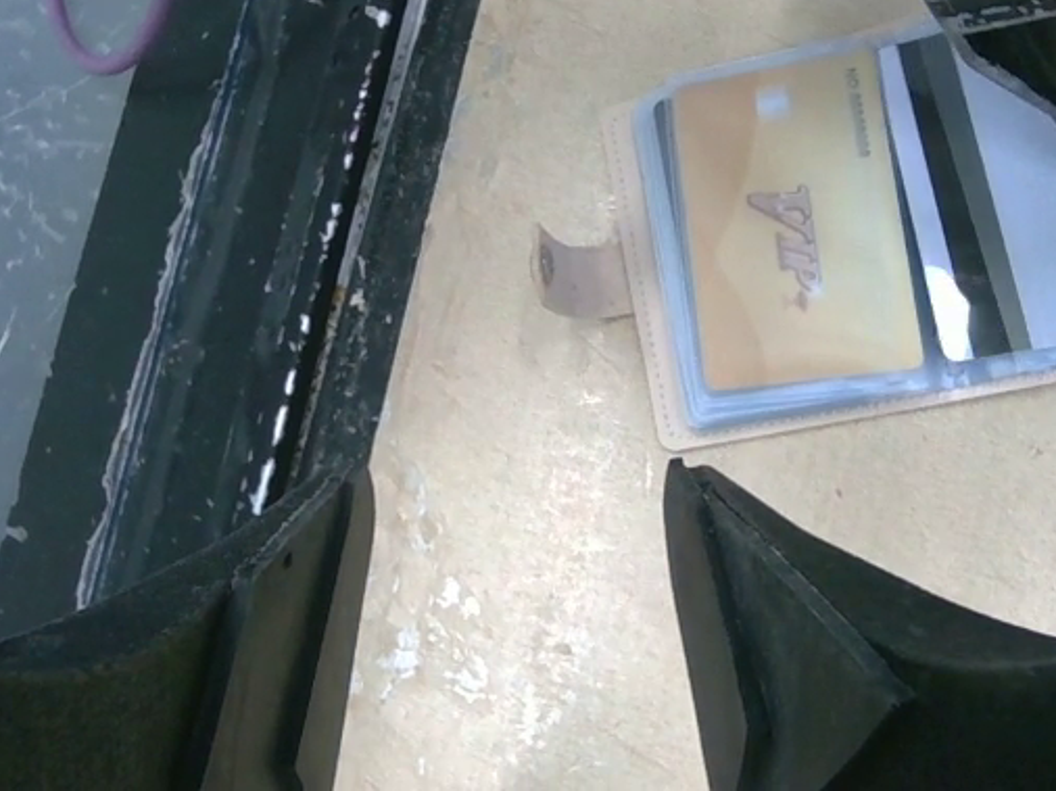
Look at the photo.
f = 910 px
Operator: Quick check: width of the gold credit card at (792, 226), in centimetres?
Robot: 5.5 cm.
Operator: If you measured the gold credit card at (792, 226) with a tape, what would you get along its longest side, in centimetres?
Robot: 8.6 cm.
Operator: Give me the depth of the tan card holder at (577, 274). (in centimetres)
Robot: 27.2 cm.
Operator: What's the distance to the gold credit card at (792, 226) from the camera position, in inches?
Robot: 9.4 in.
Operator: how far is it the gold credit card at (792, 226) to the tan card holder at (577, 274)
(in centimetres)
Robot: 6.5 cm.
